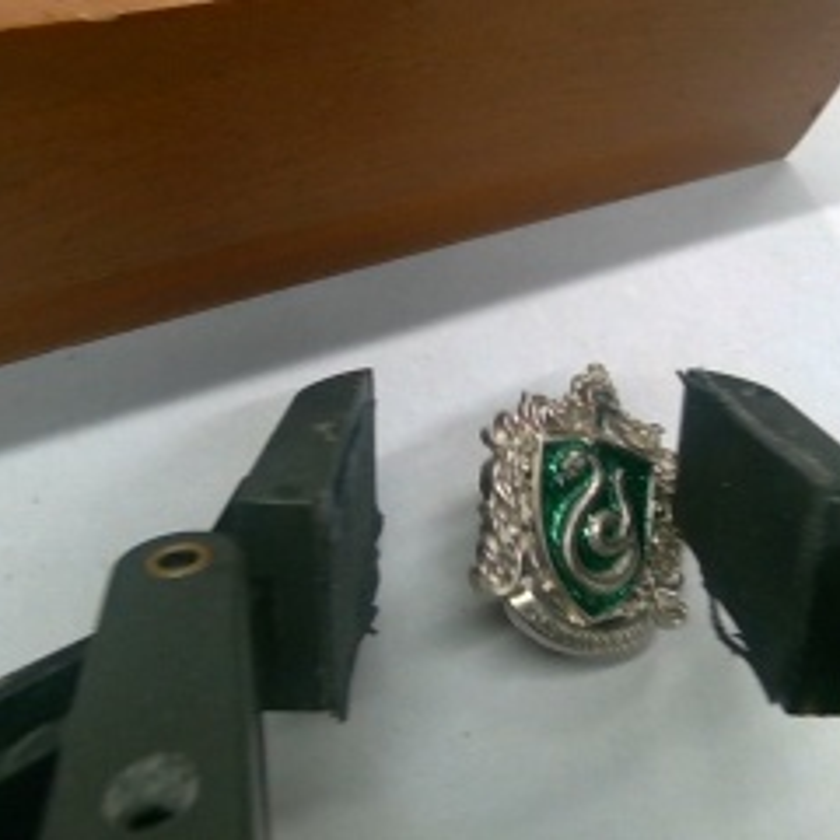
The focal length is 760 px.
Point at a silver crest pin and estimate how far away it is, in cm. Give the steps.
Position in the image: (579, 547)
Edges: (566, 398), (581, 653)
Size in pixels = sqrt((581 - 566)^2 + (653 - 398)^2) = 255 px
Actual size ≈ 3.7 cm
Depth = focal length * actual size / size in pixels = 760 * 3.7 / 255 = 11.0 cm
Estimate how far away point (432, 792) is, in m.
0.093
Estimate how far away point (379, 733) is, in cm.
9.5
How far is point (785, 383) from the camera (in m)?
0.133
